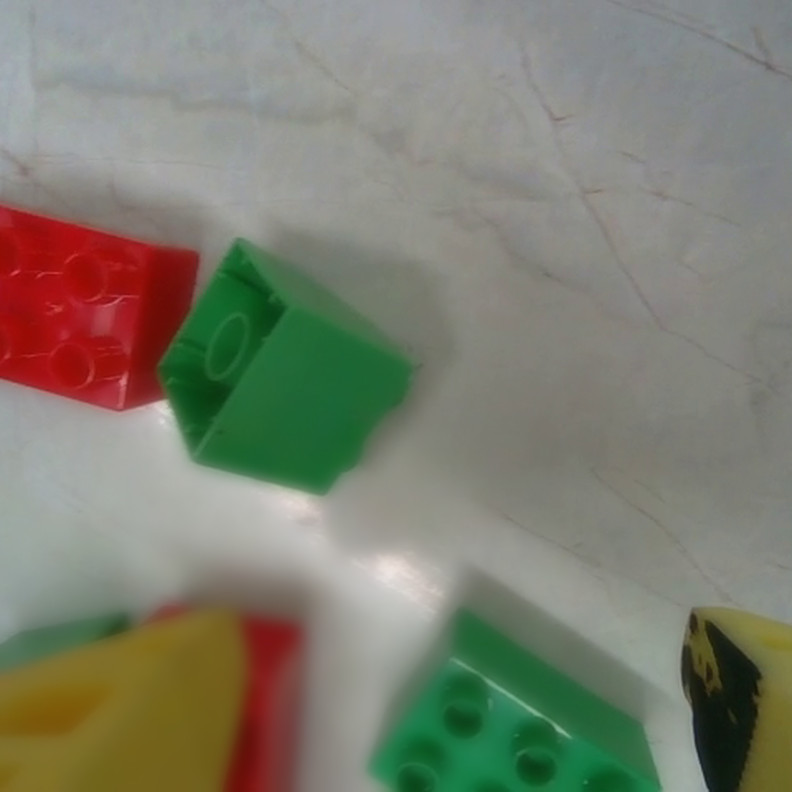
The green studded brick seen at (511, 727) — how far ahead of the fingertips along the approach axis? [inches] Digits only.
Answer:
0.5
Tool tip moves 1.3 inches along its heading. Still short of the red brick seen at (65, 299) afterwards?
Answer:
Yes
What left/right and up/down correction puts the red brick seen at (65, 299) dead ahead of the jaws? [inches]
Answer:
left: 2.8; up: 1.5
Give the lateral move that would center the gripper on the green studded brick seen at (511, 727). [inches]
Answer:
right: 0.4
